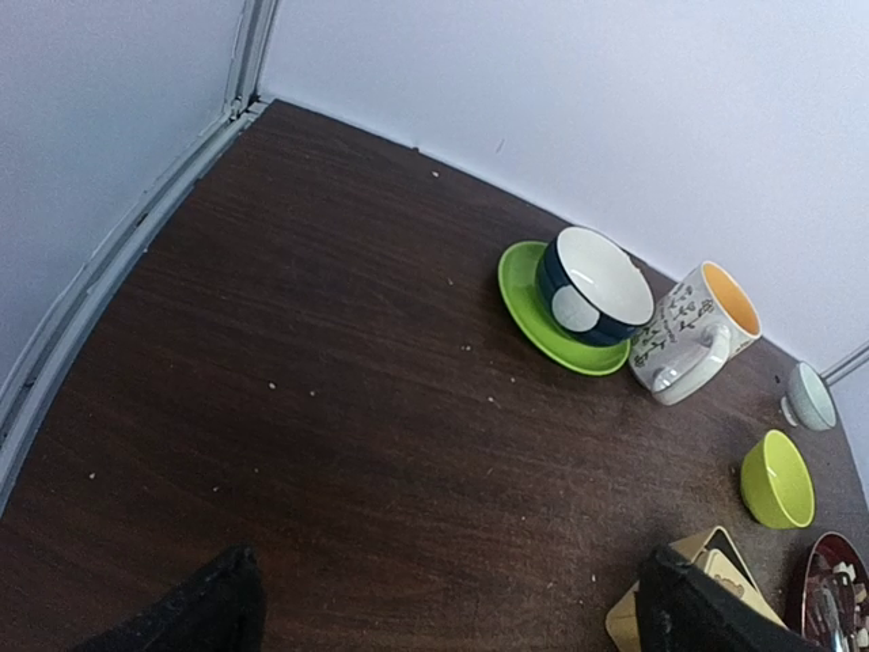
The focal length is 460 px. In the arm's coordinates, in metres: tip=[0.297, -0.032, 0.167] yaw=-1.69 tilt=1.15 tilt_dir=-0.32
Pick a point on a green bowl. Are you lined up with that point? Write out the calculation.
Green bowl: at (777, 503)
Spot straight below the gripper: (326, 612)
Offset right in the picture ~ 0.398 m
Offset up in the picture ~ 0.080 m
Picture right, in the arm's axes = (cos(yaw), sin(yaw)) = (cos(-1.69), sin(-1.69)) = (-0.119, -0.993)
Picture up, in the arm's axes = (-sin(yaw), cos(yaw)) = (0.993, -0.119)
Move = offset right * picture right + offset up * picture up = 0.398 * (-0.119, -0.993) + 0.080 * (0.993, -0.119) = (0.032, -0.405) m
Target = tip + move = (0.297, -0.032) + (0.032, -0.405) = (0.329, -0.437) m
Length of the move = sqrt(0.032**2 + (-0.405)**2) = 0.406 m
Lined up (within 0.02 m)? 0.406 >= 0.02, so no
